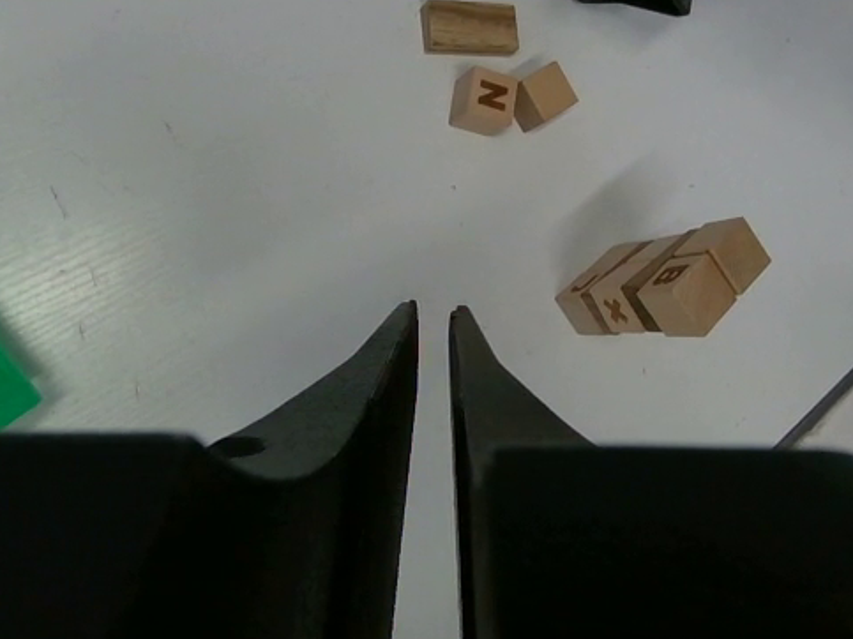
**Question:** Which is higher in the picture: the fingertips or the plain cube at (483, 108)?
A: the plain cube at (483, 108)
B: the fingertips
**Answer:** A

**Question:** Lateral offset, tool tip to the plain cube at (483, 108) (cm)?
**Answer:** Right: 1.7 centimetres.

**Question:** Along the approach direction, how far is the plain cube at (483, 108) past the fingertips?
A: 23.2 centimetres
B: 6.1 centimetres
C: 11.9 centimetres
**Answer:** A

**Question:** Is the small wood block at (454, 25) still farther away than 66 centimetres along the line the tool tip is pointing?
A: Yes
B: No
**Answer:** B

